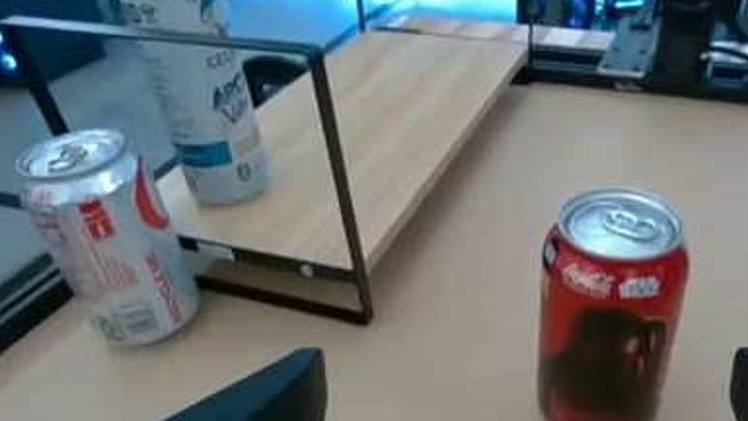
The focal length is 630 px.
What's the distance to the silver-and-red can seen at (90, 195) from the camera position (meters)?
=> around 0.339 m
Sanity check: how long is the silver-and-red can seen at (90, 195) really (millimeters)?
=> around 133 mm
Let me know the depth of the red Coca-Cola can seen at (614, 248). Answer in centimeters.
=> around 27.1 cm
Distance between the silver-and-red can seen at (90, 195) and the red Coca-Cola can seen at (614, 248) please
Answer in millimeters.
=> around 277 mm
